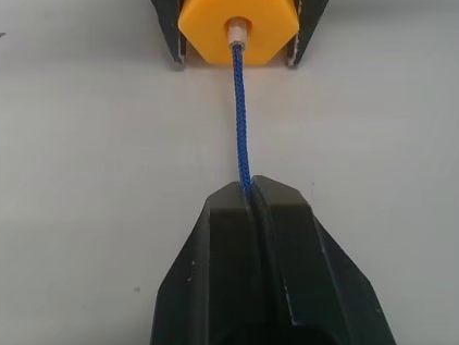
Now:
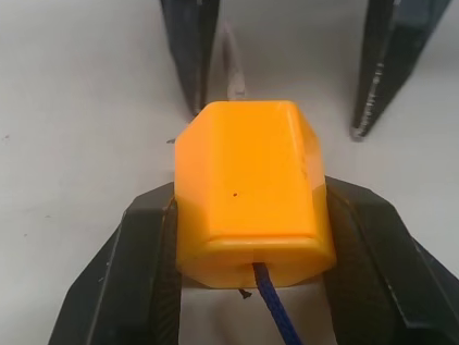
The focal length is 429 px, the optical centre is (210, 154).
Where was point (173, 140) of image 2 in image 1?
hidden
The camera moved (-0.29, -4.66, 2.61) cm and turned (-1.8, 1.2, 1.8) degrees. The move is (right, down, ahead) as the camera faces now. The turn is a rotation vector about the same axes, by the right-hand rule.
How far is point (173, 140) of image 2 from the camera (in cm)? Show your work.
Match in image 1: hidden, so can't triangulate
Estimated depth ≈ 11.3 cm
